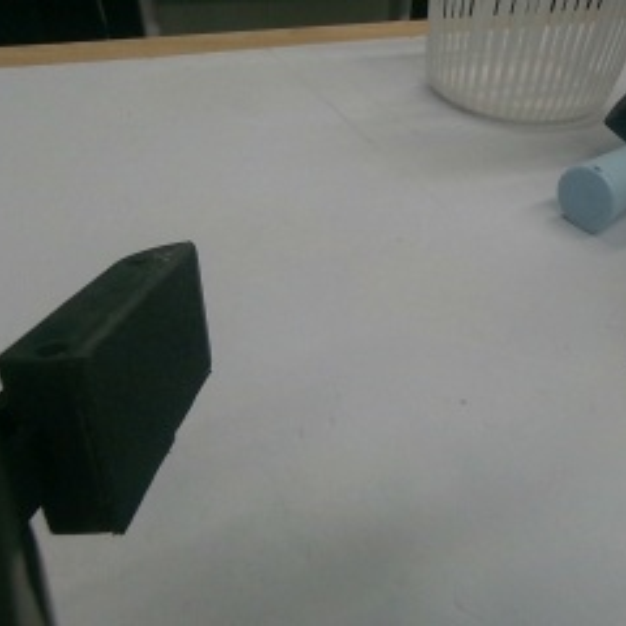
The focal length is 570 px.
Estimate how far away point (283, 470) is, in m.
0.155
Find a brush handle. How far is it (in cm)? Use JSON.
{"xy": [609, 183], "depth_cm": 24.8}
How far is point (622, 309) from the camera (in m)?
0.225
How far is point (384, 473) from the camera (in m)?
0.158
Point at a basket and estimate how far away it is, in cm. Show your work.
Position in the image: (522, 56)
Edges: (429, 61), (624, 61)
Apparent size = 624 − 429 = 195 px
Actual size ≈ 11.7 cm
Distance = focal length × actual size / apparent size = 570 × 11.7 / 195 = 34.2 cm
